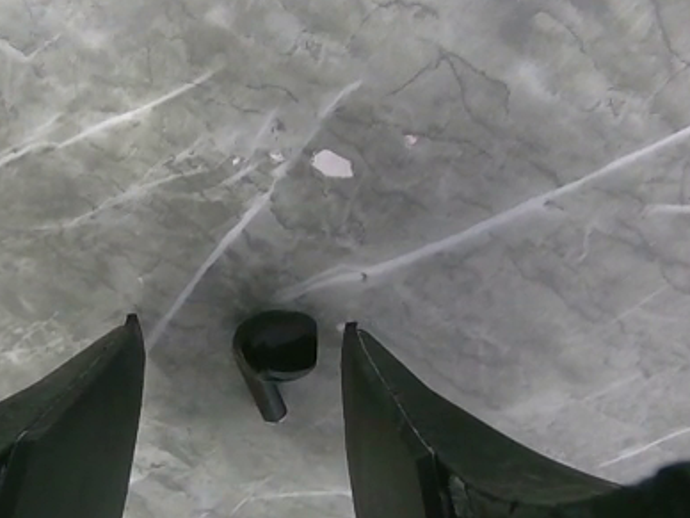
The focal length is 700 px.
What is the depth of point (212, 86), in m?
0.128
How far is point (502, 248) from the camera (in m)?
0.143
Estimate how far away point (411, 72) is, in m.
0.125
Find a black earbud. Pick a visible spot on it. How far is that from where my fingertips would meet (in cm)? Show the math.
Where the fingertips would meet: pixel (238, 344), depth ≈ 14.9 cm
Black earbud: pixel (276, 342), depth ≈ 14.8 cm
Ahead = object depth − fingertip depth = 14.8 − 14.9 = -0.1 cm
Right of the fingertips ≈ 0.8 cm
Down from the fingertips ≈ -0.1 cm
Straight-line distance = √(ahead² + right² + down²) = √((-0.1)² + 0.8² + (-0.1)²) = 0.8 cm
